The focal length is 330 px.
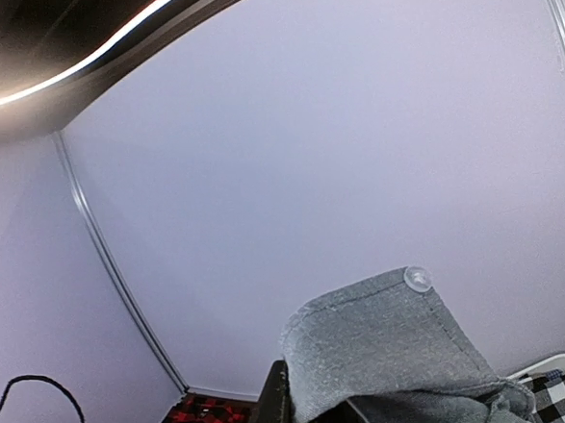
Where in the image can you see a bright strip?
(94, 56)

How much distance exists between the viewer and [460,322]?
1.859ft

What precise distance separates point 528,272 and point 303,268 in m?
0.451

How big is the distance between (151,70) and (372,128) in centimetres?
48.5

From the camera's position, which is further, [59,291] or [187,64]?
[59,291]

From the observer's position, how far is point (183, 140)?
0.660 m

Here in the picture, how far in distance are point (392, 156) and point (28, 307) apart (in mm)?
900

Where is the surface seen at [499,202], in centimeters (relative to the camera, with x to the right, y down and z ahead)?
(36.5, -1.3, 46.8)

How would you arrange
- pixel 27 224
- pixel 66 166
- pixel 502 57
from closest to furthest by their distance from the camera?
1. pixel 502 57
2. pixel 27 224
3. pixel 66 166

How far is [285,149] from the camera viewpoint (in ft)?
1.910

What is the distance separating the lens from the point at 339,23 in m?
0.466

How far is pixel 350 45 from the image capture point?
474 millimetres

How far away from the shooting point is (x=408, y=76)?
45.8 cm

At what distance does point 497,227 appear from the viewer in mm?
482

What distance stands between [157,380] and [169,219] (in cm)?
59.9

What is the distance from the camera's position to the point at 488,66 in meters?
0.402

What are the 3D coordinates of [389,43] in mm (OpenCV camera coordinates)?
(168, -265, 449)

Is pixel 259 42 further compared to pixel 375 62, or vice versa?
pixel 259 42
